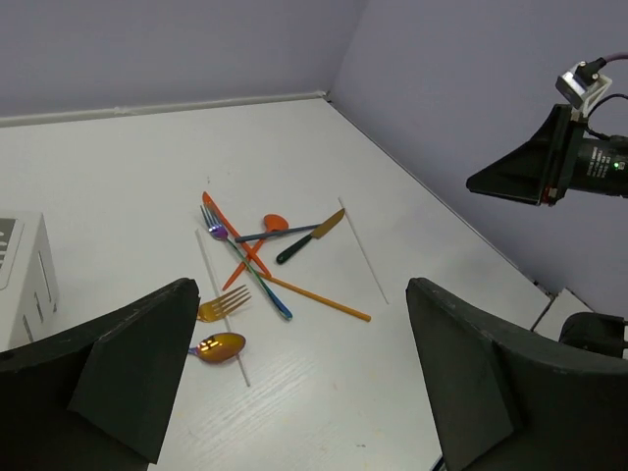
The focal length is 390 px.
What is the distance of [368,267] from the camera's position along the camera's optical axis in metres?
0.620

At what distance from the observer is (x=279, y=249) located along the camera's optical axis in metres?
0.576

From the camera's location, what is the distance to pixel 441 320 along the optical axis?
0.112m

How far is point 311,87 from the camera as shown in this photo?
38.90 inches

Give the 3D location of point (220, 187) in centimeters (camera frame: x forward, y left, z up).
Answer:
(62.0, 15.6, 8.6)

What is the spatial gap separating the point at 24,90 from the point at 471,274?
2.596 feet

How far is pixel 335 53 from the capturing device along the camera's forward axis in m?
0.945

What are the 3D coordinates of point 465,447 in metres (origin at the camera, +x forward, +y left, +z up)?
(0.094, -0.037, -0.051)

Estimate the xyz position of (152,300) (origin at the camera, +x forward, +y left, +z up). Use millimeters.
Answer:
(114, 49, -18)

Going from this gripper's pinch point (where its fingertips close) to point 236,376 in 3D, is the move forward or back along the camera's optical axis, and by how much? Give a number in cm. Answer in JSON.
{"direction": "forward", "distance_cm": 27.6}

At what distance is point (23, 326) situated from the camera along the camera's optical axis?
0.280m

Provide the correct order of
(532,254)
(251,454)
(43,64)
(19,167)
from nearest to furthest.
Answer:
1. (251,454)
2. (19,167)
3. (43,64)
4. (532,254)

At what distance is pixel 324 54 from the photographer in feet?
3.037

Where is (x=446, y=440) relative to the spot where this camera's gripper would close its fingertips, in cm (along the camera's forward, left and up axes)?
(-4.1, -4.3, -4.0)

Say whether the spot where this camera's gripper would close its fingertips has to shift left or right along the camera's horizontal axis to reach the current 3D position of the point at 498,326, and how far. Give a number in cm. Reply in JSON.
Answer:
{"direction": "right", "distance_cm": 5.0}

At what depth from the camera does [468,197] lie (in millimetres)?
866

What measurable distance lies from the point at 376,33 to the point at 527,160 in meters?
0.634

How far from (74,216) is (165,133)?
0.241 meters

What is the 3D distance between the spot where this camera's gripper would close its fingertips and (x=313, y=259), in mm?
437

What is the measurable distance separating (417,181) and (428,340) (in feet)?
2.599

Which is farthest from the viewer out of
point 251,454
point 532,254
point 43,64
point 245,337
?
point 532,254

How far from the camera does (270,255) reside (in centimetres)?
56.1

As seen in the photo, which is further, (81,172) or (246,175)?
(246,175)

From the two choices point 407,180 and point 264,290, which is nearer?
point 264,290

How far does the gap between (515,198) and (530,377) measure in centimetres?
41.1

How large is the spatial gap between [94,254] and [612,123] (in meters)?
0.818

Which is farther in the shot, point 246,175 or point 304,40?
point 304,40
